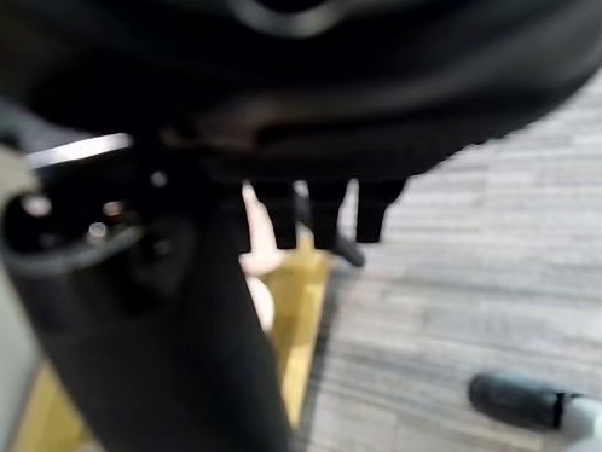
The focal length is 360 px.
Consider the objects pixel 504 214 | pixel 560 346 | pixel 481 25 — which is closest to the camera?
pixel 481 25

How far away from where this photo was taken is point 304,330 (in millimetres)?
551

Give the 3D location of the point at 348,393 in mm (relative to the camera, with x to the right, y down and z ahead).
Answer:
(80, 281, 593)

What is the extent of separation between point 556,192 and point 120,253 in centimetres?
62.7

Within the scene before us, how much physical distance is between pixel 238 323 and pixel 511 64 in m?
0.077

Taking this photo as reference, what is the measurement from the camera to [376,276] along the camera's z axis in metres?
0.635

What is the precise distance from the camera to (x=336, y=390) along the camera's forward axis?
60.5 centimetres

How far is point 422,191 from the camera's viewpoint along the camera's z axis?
645 mm

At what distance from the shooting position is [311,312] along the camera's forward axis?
556 millimetres

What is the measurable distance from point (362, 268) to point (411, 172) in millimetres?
597

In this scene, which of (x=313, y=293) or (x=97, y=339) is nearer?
(x=97, y=339)

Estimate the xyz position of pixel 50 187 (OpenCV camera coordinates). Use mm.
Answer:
(-47, -7, 72)

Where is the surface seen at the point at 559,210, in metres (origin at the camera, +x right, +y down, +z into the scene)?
(0.385, -0.023, 0.523)

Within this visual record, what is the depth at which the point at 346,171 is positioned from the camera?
2.71 inches

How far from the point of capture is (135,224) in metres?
0.075

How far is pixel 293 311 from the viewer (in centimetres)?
57.2

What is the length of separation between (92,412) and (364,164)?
3.30 inches

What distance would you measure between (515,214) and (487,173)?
86 millimetres

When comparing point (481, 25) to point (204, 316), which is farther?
point (204, 316)

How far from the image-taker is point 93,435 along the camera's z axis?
0.301 feet

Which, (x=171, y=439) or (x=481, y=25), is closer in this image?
(x=481, y=25)

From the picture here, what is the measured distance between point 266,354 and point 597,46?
98mm

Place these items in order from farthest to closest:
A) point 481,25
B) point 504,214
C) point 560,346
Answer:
point 504,214
point 560,346
point 481,25
